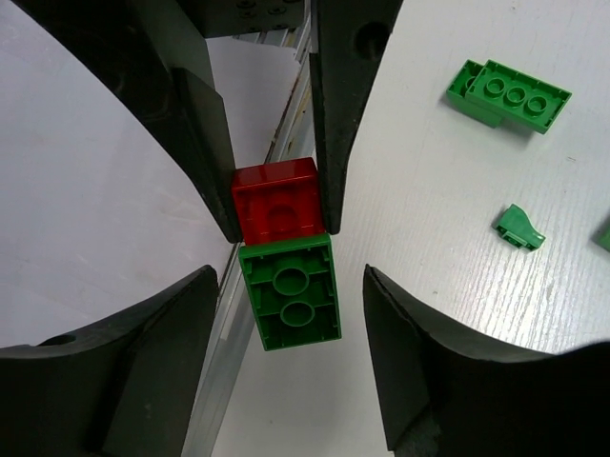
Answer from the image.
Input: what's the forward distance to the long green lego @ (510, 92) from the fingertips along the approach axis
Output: Around 17.7 cm to go.
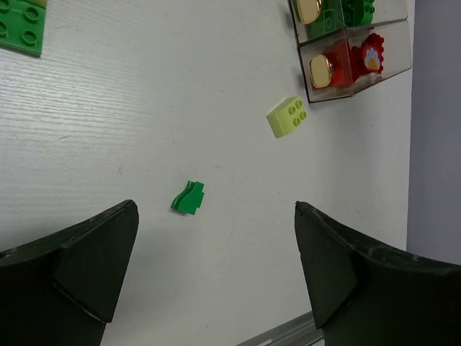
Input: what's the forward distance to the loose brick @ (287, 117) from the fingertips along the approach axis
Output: Around 19.2 cm to go.
